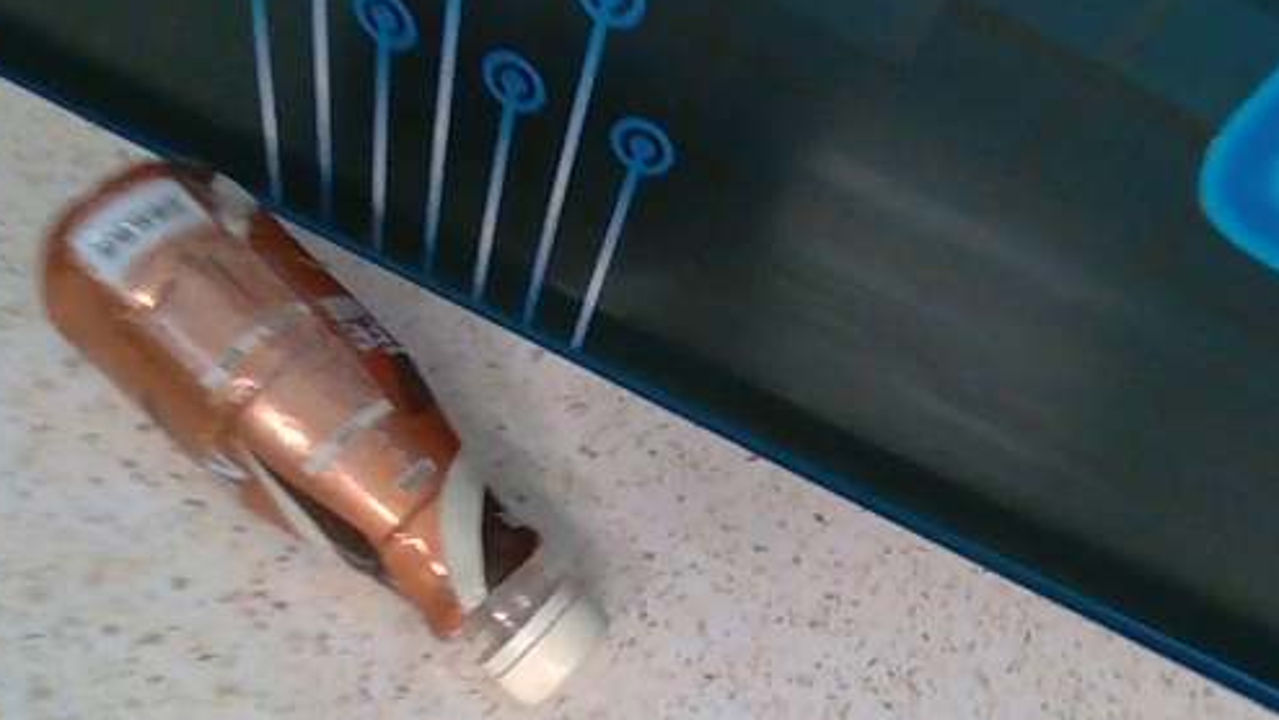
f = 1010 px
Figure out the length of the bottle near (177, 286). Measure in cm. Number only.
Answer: 16.2
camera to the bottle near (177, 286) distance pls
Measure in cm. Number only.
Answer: 23.4
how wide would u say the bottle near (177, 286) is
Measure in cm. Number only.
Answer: 5.3
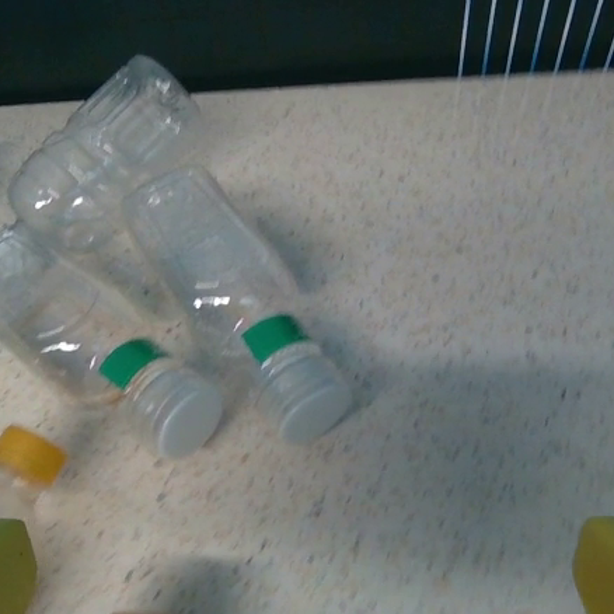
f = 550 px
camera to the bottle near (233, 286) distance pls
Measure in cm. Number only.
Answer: 26.2
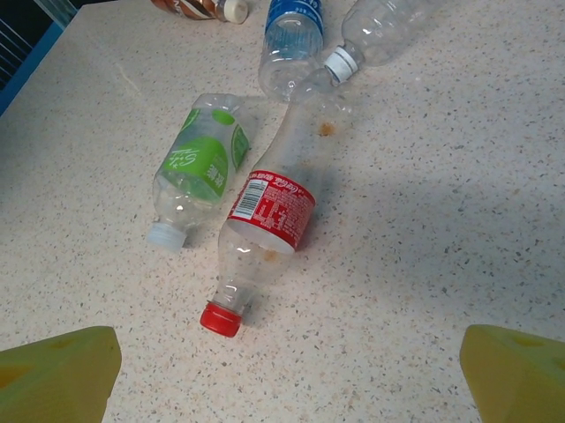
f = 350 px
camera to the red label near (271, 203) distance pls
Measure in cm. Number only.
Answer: 26.3
